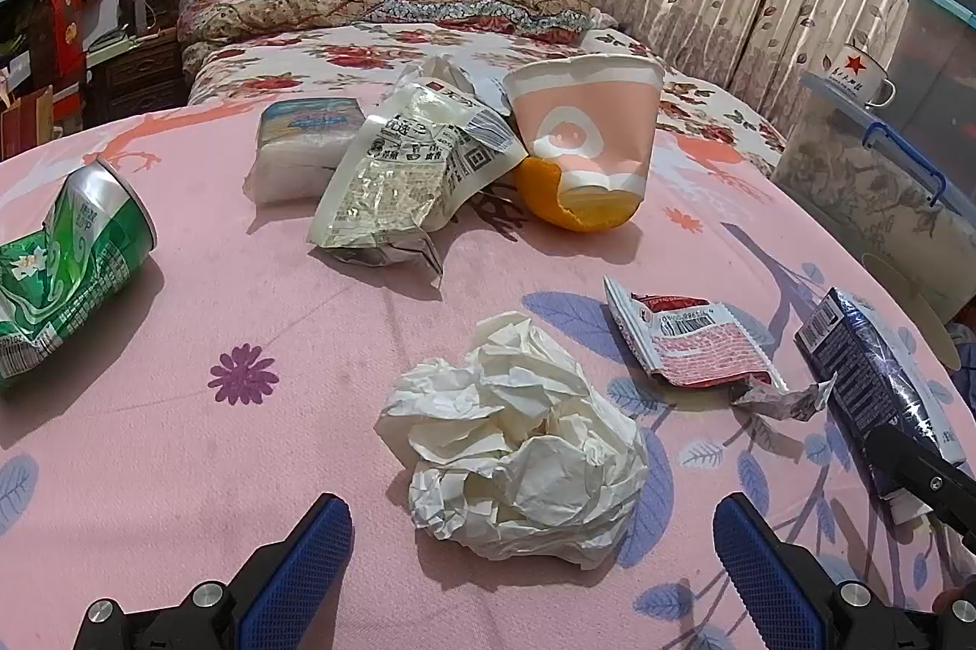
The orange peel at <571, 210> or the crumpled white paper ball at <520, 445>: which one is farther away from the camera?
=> The orange peel, by depth.
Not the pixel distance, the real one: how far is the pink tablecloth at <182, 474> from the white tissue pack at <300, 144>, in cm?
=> I get 15.9 cm.
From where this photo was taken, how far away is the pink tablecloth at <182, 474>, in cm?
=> Somewhere near 10.3 cm.
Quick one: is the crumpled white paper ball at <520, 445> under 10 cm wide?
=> Yes.
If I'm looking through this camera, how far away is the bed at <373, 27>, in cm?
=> Somewhere near 90.0 cm.
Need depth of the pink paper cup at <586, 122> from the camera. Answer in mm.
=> Its depth is about 211 mm.
